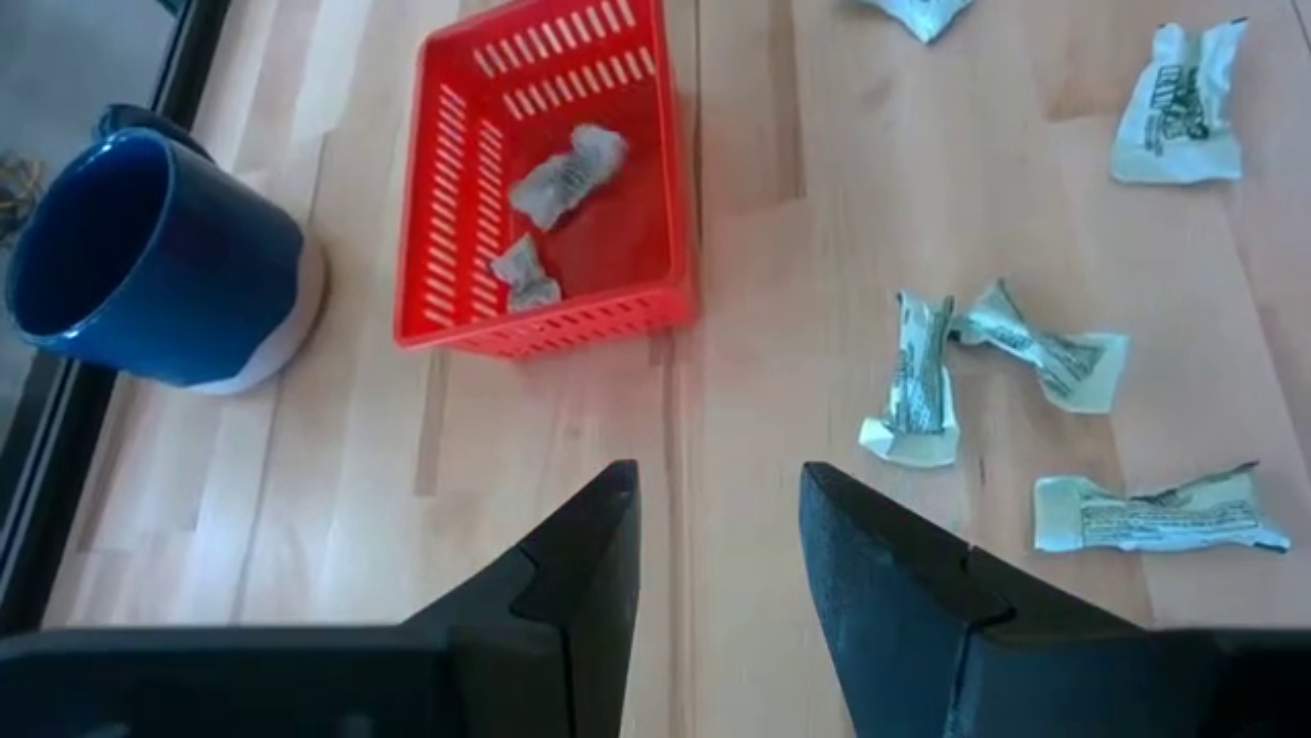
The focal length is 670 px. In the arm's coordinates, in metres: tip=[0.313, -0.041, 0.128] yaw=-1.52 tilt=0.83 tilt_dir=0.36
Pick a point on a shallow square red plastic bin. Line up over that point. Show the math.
Shallow square red plastic bin: pixel (547, 64)
Spot straight below the gripper: (810, 584)
Error right in the picture ≈ -0.092 m
Error up in the picture ≈ 0.223 m
Picture right, in the arm's axes = (cos(yaw), sin(yaw)) = (cos(-1.52), sin(-1.52)) = (0.051, -0.999)
Picture up, in the arm's axes = (-sin(yaw), cos(yaw)) = (0.999, 0.051)
Move = error right × picture right + error up × picture up = -0.092 × (0.051, -0.999) + 0.223 × (0.999, 0.051) = (0.218, 0.103) m
Target = tip + move = (0.313, -0.041) + (0.218, 0.103) = (0.531, 0.062) m
Length of the move = √(0.218² + 0.103²) = 0.241 m
Lined up before the move (within 0.02 m)? 0.241 ≥ 0.02, so no
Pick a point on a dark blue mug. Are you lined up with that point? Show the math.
Dark blue mug: pixel (171, 273)
Spot straight below the gripper: (810, 584)
Error right in the picture ≈ -0.239 m
Error up in the picture ≈ 0.121 m
Picture right, in the arm's axes = (cos(yaw), sin(yaw)) = (cos(-1.52), sin(-1.52)) = (0.051, -0.999)
Picture up, in the arm's axes = (-sin(yaw), cos(yaw)) = (0.999, 0.051)
Move = error right × picture right + error up × picture up = -0.239 × (0.051, -0.999) + 0.121 × (0.999, 0.051) = (0.109, 0.245) m
Target = tip + move = (0.313, -0.041) + (0.109, 0.245) = (0.422, 0.204) m
Length of the move = √(0.109² + 0.245²) = 0.268 m
Lined up (within 0.02 m)? 0.268 ≥ 0.02, so no
